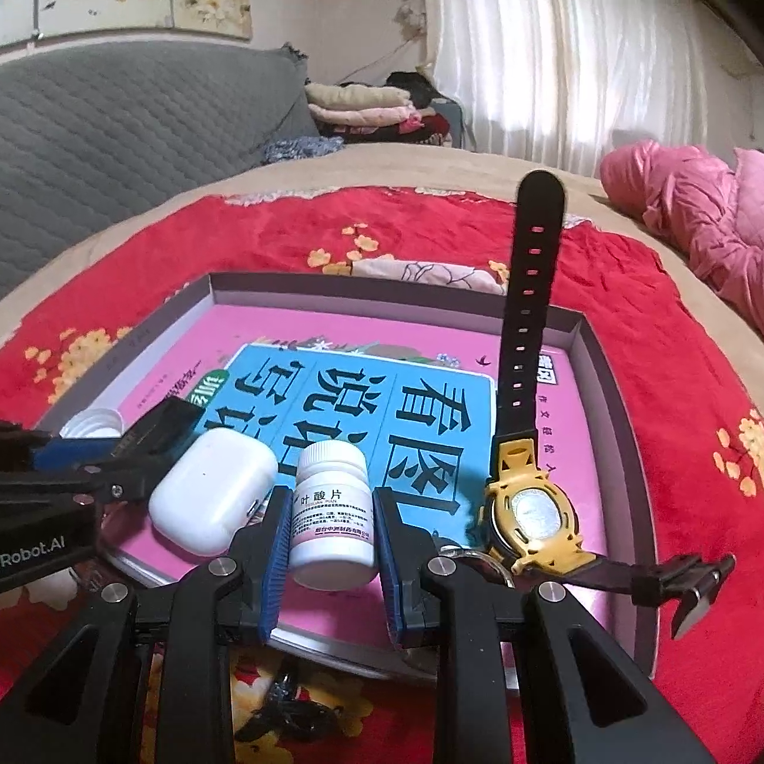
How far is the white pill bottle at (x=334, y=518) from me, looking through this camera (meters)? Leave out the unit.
0.099

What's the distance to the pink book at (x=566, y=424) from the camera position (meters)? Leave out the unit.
0.172

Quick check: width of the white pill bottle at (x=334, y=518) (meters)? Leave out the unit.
0.024

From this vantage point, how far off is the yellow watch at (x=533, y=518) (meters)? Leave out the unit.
0.120

